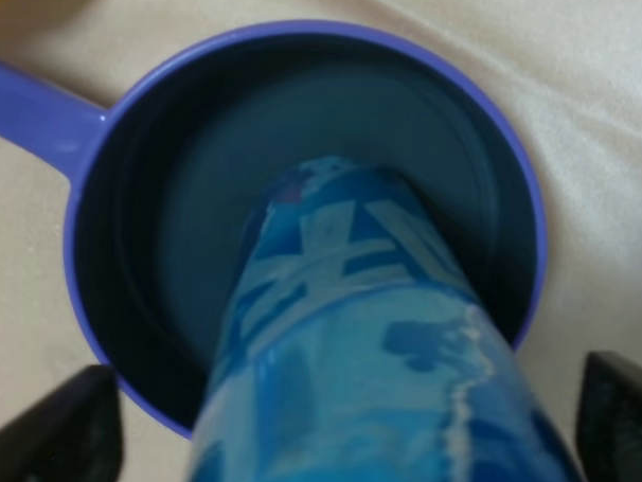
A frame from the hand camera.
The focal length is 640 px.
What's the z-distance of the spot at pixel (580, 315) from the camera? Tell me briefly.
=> The distance from the camera to the spot at pixel (580, 315) is 0.25 m.
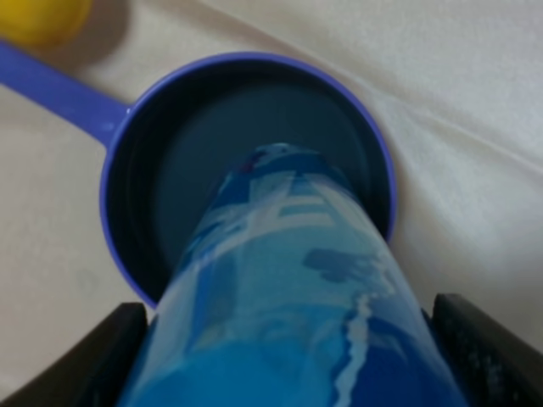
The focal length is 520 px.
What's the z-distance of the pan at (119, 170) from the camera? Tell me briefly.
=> The distance from the camera to the pan at (119, 170) is 0.26 m.
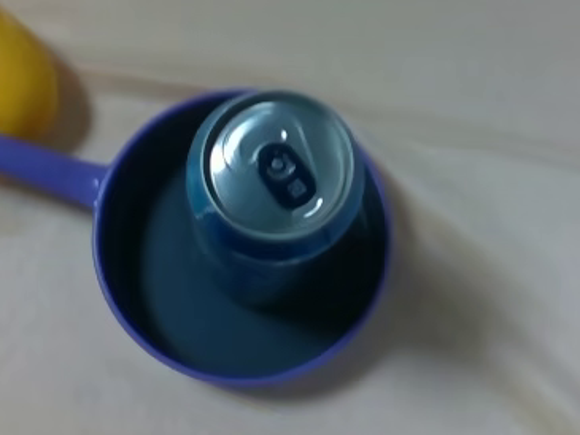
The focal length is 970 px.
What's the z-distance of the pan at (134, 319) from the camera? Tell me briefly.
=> The distance from the camera to the pan at (134, 319) is 0.48 m.
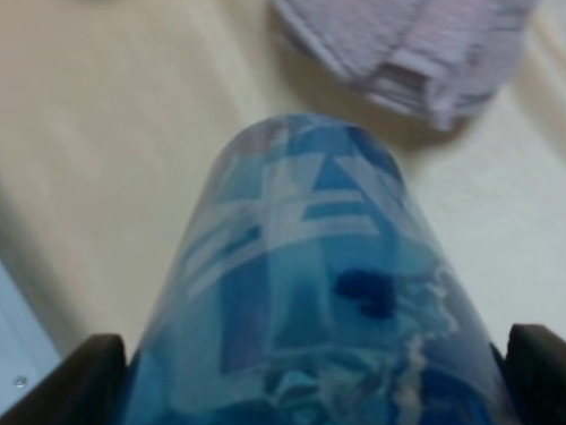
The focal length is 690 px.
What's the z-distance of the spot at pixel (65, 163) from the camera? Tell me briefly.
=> The distance from the camera to the spot at pixel (65, 163) is 0.32 m.
